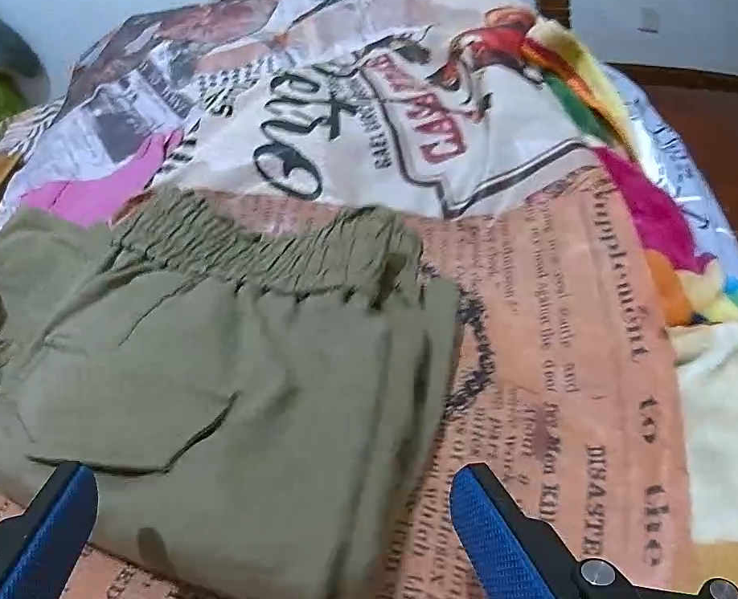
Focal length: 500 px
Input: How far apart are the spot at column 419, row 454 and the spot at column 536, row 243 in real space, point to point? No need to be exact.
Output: ~19 centimetres
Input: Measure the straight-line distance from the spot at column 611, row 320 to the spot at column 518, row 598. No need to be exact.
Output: ~21 centimetres
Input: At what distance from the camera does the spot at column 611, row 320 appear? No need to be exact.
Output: ~25 centimetres
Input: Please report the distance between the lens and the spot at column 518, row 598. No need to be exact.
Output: ~7 centimetres
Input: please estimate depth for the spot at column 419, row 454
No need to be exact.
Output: ~18 centimetres
